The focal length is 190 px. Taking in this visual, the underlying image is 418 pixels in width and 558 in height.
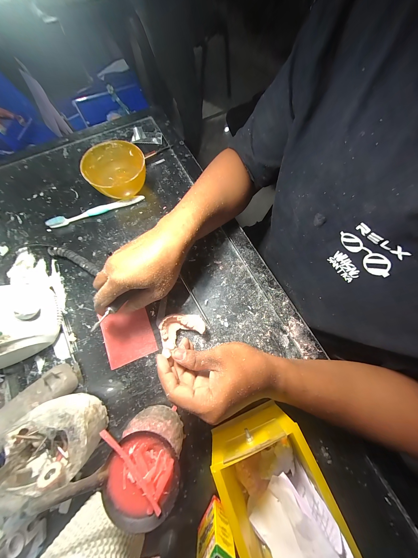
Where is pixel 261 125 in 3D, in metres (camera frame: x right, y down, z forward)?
(0.078, -0.229, 0.285)

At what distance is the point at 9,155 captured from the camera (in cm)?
49.1

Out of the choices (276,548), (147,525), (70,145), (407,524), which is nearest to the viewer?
(147,525)

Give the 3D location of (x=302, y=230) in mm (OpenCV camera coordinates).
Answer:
(136, -70, 279)

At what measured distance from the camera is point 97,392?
29.1 centimetres

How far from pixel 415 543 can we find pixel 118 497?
374mm

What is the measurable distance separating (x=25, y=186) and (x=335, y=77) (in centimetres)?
54.7

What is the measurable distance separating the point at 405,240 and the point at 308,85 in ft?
0.638

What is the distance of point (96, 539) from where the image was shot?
182 millimetres

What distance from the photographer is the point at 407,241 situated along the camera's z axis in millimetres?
172

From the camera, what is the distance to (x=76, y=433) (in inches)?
8.57

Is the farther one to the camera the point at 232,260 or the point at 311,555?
the point at 232,260

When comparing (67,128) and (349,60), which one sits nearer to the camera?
(349,60)

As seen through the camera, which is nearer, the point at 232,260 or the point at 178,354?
the point at 178,354

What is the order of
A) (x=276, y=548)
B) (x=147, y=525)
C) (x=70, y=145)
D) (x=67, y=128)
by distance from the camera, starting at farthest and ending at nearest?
(x=67, y=128) > (x=70, y=145) > (x=276, y=548) > (x=147, y=525)

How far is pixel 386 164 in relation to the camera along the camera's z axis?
0.169m

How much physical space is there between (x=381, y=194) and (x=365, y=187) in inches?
0.68

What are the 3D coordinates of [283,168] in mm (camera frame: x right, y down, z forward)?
(108, -161, 278)

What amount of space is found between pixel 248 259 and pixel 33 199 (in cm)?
45.5

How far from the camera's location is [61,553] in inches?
6.62

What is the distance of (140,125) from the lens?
0.455 metres

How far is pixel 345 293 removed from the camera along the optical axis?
0.827 feet

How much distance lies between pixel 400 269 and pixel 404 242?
0.030 metres
